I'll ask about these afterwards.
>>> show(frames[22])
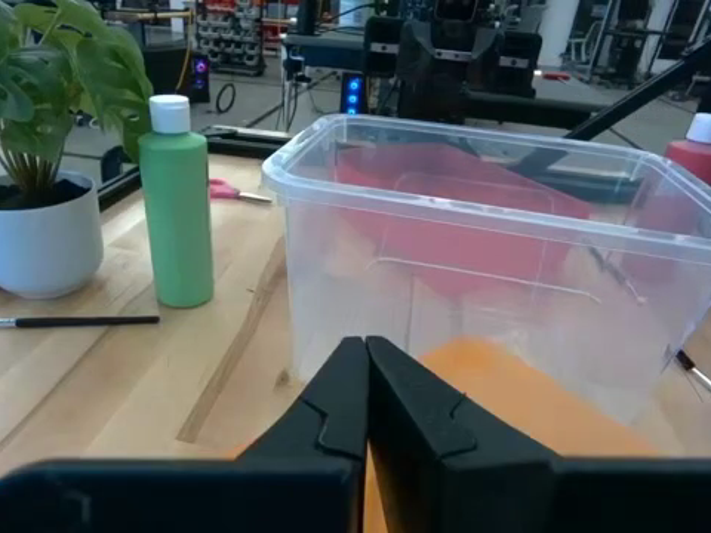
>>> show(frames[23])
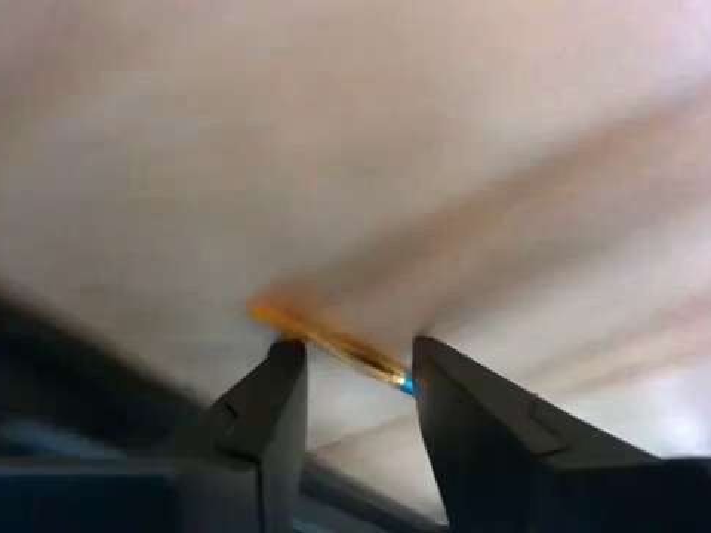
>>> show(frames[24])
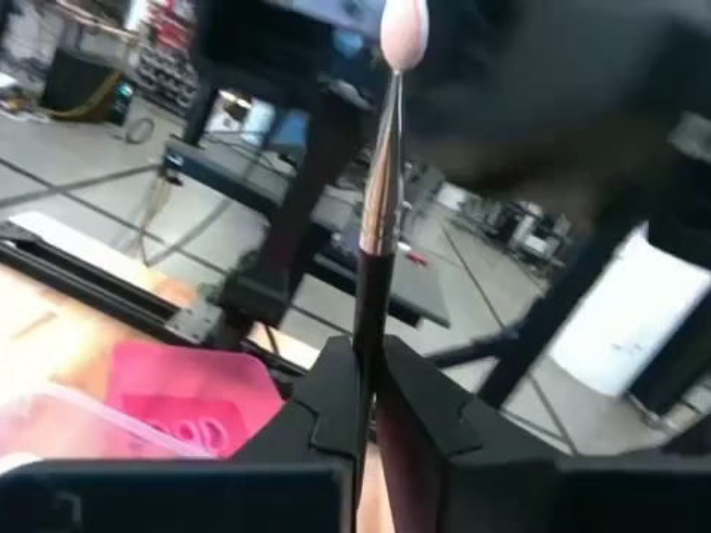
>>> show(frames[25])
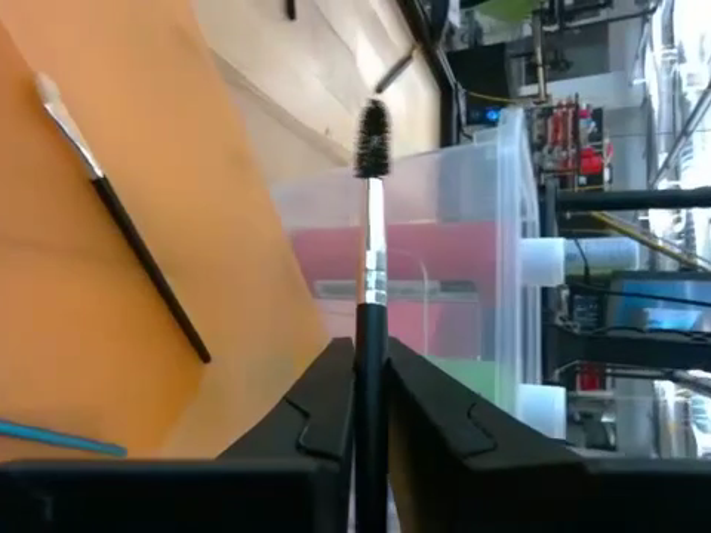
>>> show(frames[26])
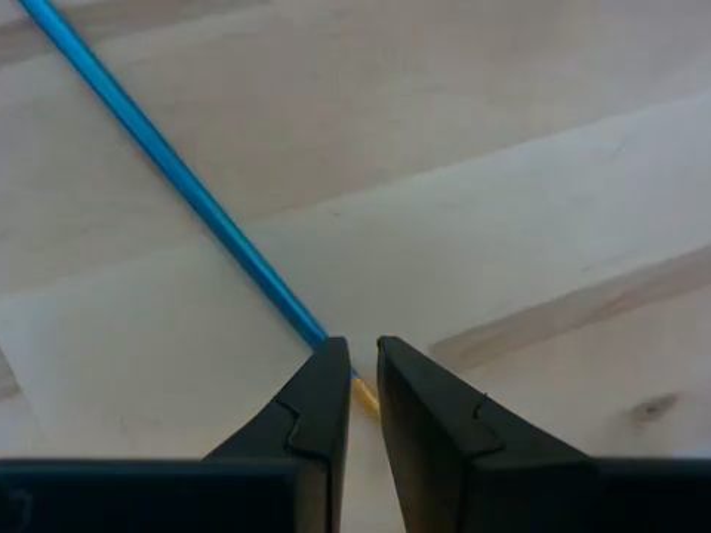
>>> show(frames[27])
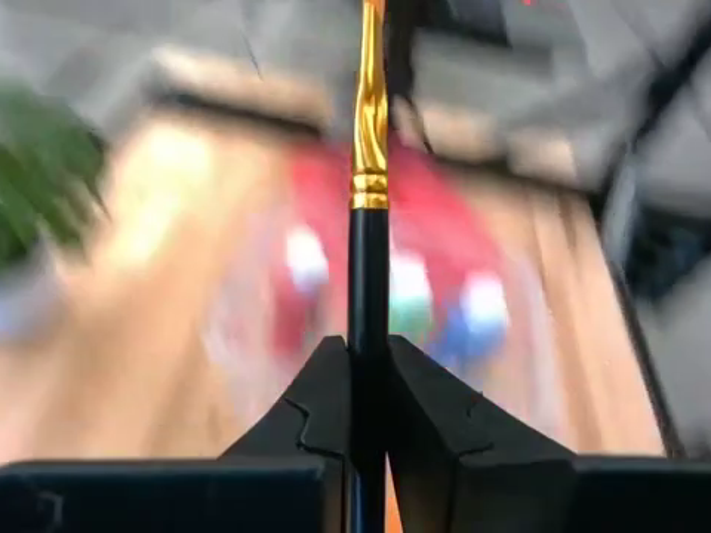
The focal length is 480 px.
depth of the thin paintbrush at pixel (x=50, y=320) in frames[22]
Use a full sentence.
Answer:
The depth of the thin paintbrush at pixel (x=50, y=320) in frames[22] is 353 mm.
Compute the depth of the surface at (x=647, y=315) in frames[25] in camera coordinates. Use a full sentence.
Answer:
The surface at (x=647, y=315) in frames[25] has a depth from the camera of 1049 mm.
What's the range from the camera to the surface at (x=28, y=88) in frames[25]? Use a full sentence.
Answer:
The camera is separated from the surface at (x=28, y=88) in frames[25] by 159 mm.
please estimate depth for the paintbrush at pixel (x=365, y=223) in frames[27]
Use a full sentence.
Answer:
The paintbrush at pixel (x=365, y=223) in frames[27] has a depth from the camera of 97 mm.
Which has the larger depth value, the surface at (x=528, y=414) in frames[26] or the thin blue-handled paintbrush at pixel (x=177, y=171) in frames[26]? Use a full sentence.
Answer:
Of the pair the surface at (x=528, y=414) in frames[26] and the thin blue-handled paintbrush at pixel (x=177, y=171) in frames[26], the one farther out is the surface at (x=528, y=414) in frames[26].
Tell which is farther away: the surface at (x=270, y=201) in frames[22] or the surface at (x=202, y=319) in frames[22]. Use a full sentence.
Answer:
Comparing the surface at (x=270, y=201) in frames[22] with the surface at (x=202, y=319) in frames[22], the object at greater depth is the surface at (x=270, y=201) in frames[22].
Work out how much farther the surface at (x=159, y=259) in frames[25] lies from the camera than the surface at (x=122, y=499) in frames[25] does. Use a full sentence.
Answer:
Compared with the surface at (x=122, y=499) in frames[25], the surface at (x=159, y=259) in frames[25] is farther from the lens by 181 mm.
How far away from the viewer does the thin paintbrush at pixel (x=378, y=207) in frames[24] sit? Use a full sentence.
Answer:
From the lens, the thin paintbrush at pixel (x=378, y=207) in frames[24] is about 88 mm away.
